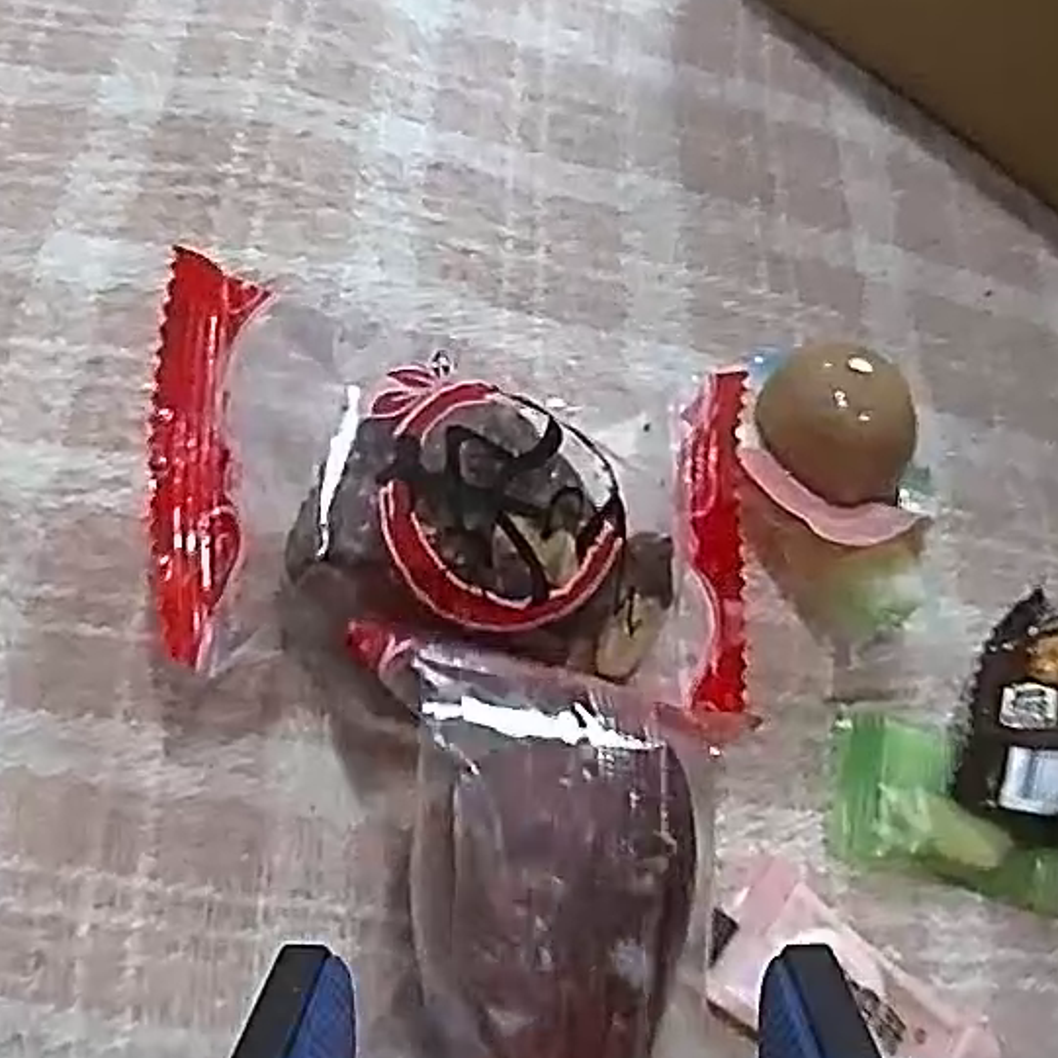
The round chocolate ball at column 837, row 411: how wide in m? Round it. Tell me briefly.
The round chocolate ball at column 837, row 411: about 0.03 meters.
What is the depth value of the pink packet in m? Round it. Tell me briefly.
I'd estimate 0.17 meters.
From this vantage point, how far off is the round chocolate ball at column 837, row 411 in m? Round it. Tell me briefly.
That's 0.18 meters.
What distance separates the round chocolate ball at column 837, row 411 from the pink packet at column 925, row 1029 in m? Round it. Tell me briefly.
Looks like 0.10 meters.
